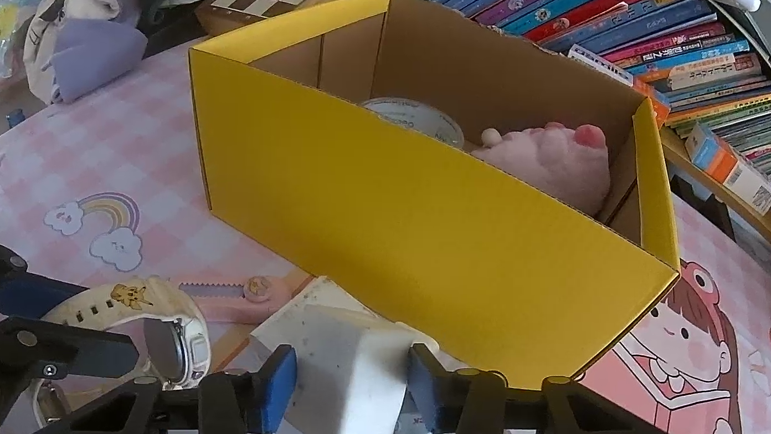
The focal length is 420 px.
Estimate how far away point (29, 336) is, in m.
0.10
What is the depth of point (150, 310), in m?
0.14
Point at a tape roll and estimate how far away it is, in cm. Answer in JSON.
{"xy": [414, 115], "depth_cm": 31.5}
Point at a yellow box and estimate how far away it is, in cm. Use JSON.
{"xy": [419, 220], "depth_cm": 16.9}
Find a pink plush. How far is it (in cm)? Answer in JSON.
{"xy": [558, 159], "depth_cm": 24.6}
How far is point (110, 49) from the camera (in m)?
0.35
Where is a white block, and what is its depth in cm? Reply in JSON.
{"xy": [350, 387], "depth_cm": 13.2}
